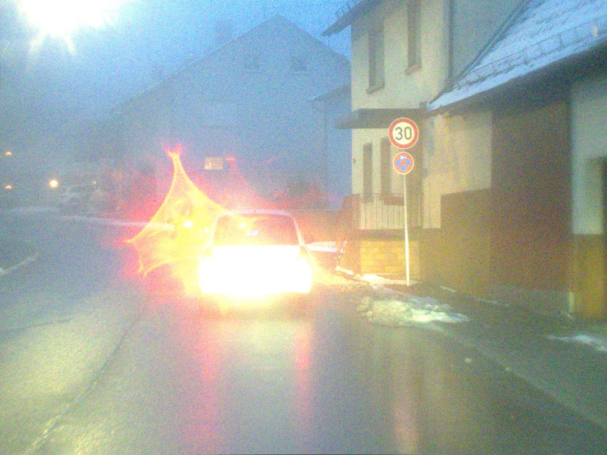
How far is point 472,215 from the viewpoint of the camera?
23.5 meters

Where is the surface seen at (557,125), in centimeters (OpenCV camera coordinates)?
(366, -145, 1867)

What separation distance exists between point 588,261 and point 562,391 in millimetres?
7337

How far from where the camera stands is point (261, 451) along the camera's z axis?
8134 millimetres

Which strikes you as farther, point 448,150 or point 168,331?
point 448,150

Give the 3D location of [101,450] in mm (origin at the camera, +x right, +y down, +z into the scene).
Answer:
(-1272, 1395, 8188)

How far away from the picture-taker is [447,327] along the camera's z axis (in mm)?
15996

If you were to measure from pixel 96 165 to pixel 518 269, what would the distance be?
55284 millimetres

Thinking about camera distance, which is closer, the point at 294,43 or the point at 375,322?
the point at 375,322

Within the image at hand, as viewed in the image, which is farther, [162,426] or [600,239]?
[600,239]

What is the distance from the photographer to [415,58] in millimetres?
27331

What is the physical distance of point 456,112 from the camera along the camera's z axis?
80.6 ft

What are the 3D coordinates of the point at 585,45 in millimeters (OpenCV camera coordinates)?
(3898, -2497, 17930)

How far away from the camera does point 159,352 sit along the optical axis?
13523 mm

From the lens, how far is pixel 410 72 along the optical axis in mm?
28012

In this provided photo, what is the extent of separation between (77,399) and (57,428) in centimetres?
139

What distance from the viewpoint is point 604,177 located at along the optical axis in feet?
57.2

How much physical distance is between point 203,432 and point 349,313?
27.2 ft

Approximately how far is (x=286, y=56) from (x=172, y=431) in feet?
192

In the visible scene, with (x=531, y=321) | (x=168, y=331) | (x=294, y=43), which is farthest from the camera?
(x=294, y=43)

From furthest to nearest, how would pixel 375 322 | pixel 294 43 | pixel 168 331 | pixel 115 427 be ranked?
pixel 294 43 → pixel 375 322 → pixel 168 331 → pixel 115 427

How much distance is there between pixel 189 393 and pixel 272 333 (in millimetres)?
6631

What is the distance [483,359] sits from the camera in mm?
13041
